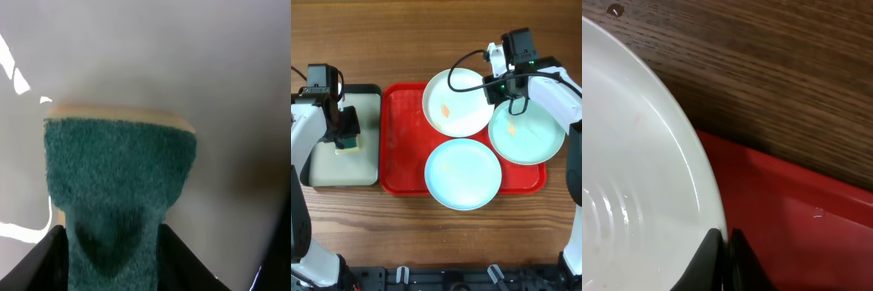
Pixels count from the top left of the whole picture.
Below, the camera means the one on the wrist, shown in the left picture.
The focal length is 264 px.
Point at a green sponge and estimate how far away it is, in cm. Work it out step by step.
Position in the image: (120, 178)
Endpoints: (51, 198), (177, 198)
Apparent span = 177 - 51 = 126 px
Actual span ≈ 4.7 cm
Depth = focal length · actual span / apparent span = 264 · 4.7 / 126 = 9.8 cm
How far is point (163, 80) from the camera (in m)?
0.114
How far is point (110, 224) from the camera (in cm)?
9.6
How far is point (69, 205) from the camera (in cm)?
9.6
